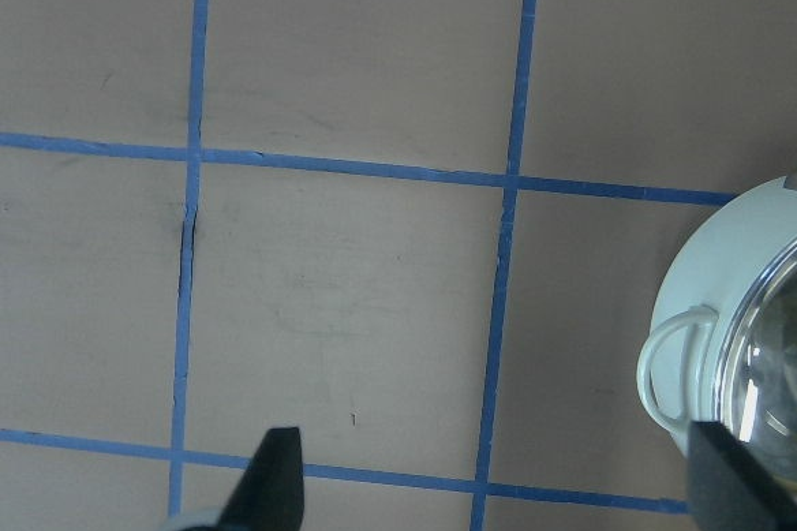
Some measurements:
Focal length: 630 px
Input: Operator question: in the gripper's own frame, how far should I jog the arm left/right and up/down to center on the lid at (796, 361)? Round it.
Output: right by 23 cm / down by 7 cm
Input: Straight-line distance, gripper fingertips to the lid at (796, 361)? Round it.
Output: about 36 cm
